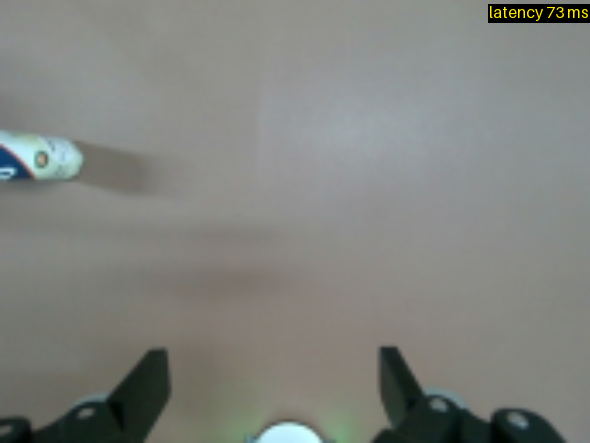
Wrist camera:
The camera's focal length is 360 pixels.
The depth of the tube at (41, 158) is 0.543 m.
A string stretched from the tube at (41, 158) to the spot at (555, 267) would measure 0.919 m.
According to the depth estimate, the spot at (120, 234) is 0.681 m from the camera.
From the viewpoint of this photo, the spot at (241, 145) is 0.654 m away.
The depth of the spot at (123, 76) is 0.638 m.
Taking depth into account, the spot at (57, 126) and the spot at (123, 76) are 0.156 m apart.
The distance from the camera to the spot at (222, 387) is 0.725 m.
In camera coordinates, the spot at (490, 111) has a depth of 0.640 m.
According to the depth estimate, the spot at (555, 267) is 0.681 m from the camera.
